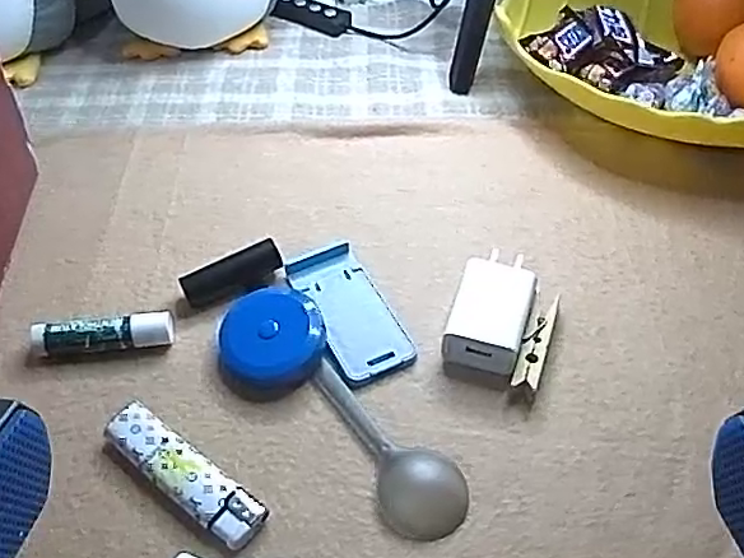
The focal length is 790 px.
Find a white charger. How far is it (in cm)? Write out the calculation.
Pixel: (498, 293)
Edge pixels: (475, 370), (506, 263)
Span in pixels = sqrt((506 - 475)^2 + (370 - 263)^2) = 111 px
Real span ≈ 5.3 cm
Depth = focal length * real span / span in pixels = 790 * 5.3 / 111 = 37.7 cm
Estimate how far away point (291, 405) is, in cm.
34.1
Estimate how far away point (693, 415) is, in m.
0.334
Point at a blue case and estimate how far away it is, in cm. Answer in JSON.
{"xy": [371, 344], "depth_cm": 36.2}
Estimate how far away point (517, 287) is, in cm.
36.3
